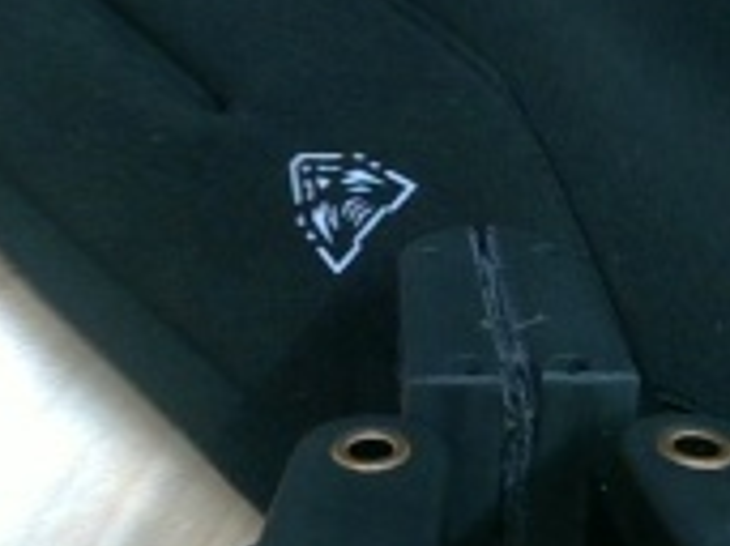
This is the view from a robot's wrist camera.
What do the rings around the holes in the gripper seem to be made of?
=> Brass-coloured metal
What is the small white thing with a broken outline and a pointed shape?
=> It is a logo printed on dark fabric.
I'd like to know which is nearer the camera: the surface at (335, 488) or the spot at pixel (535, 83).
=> the surface at (335, 488)
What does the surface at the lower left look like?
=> It is a pale, light beige surface, brightly lit and blurry.
